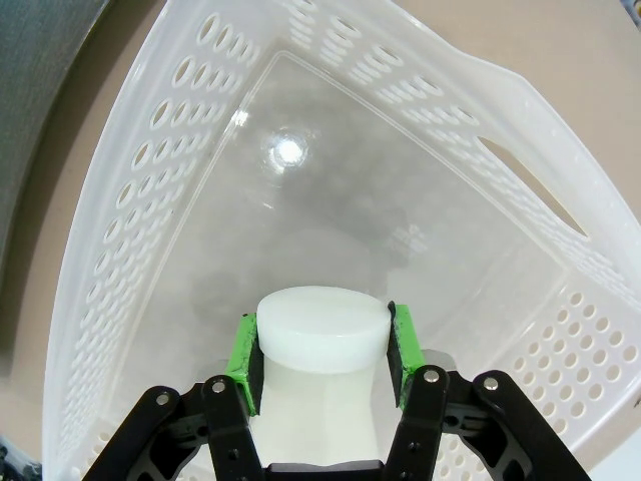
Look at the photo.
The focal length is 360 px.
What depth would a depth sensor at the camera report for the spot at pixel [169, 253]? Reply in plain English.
As far as I can tell, the spot at pixel [169, 253] is 15.9 cm from the camera.
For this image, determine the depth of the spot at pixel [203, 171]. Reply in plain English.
From the lens, the spot at pixel [203, 171] is about 14.4 cm away.
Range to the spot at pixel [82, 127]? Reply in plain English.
The picture puts the spot at pixel [82, 127] at a depth of 13.5 cm.
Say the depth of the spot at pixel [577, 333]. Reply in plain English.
The spot at pixel [577, 333] sits 14.6 cm from the camera.
